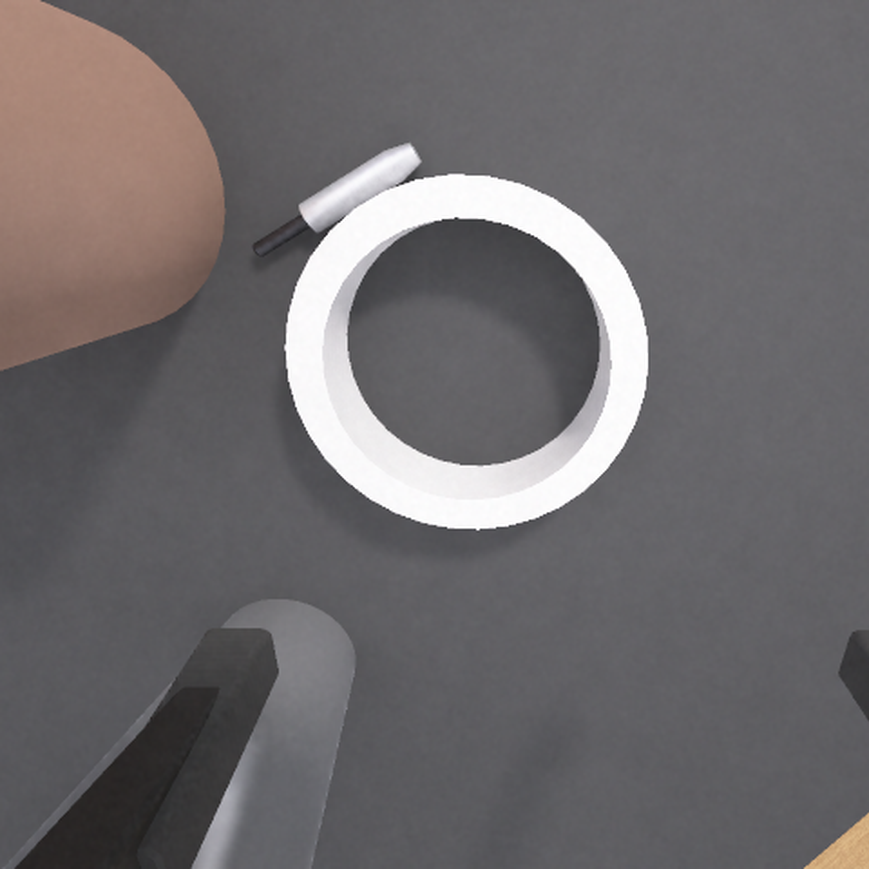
Input: To center the cup near <277, 752> on the gripper's axis, what sideways and vertical motion is required?
A: right: 7.0 cm, then down: 6.6 cm
B: left: 7.0 cm, then down: 6.6 cm
C: left: 7.0 cm, then up: 6.6 cm
D: right: 7.0 cm, then up: 6.6 cm
Output: B
Input: wrist view, how much up or down to line the jaws with the plug near <344, 196>?
A: up: 6.7 cm
B: down: 6.7 cm
Output: A
Input: Robot, how far are your fingertips from the point at <301, 257>?
A: 4.3 cm
B: 2.5 cm
C: 13.1 cm
D: 7.5 cm
Output: C
Input: to get to the point at <674, 341>, which way does the gripper go and how far on each axis
A: right: 4.1 cm, then down: 2.7 cm, then forward: 9.7 cm
B: left: 4.1 cm, then up: 2.7 cm, then forward: 9.7 cm
C: left: 4.1 cm, then down: 2.7 cm, then forward: 9.7 cm
D: right: 4.1 cm, then up: 2.7 cm, then forward: 9.7 cm
Output: D
Input: Closer to the jaws, the roll of tape near <399, 462> or is it the point at <708, 636>?
A: the roll of tape near <399, 462>
B: the point at <708, 636>
Output: A
Input: Left or right: where is the plug near <344, 196> relative to the jaws?
A: right
B: left
Output: B
